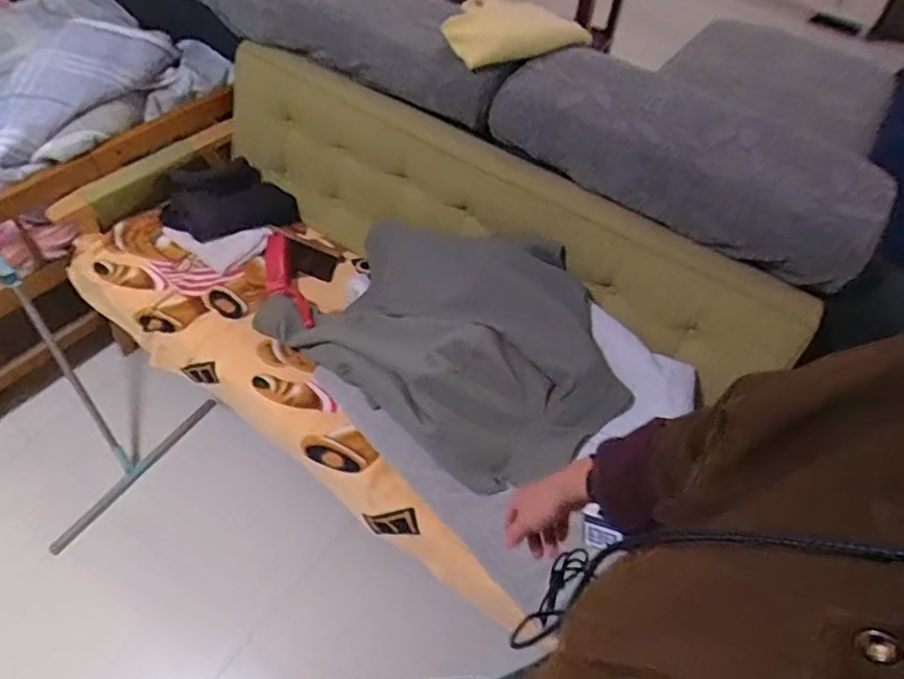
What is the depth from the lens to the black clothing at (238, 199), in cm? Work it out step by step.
Edges: (162, 223), (294, 197)
Real size across the view: about 35.0 cm
Apparent size = sqrt((294 - 162)^2 + (223 - 197)^2) = 135 px
Focal length: about 600 px
Depth = focal length * real size / apparent size = 600 * 35.0 / 135 = 155.6 cm
